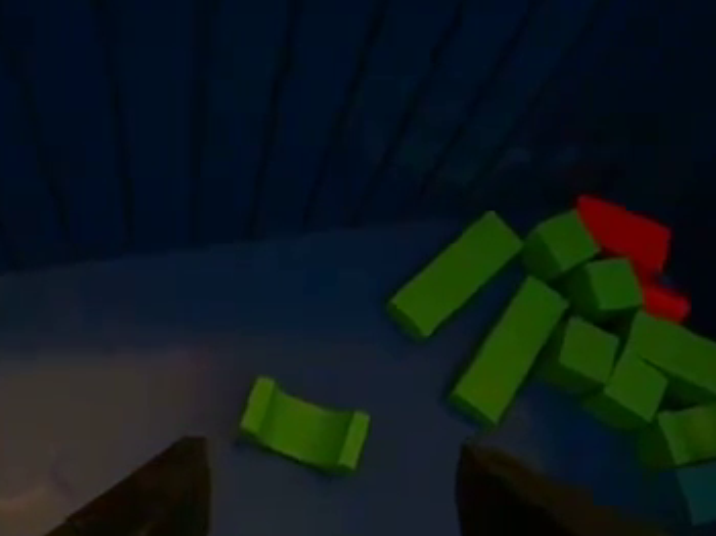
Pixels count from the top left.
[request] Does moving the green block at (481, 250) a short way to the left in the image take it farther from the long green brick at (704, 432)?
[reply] yes
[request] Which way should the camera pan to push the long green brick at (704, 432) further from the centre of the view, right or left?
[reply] left
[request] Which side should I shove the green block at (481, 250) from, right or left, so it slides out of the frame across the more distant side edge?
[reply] right
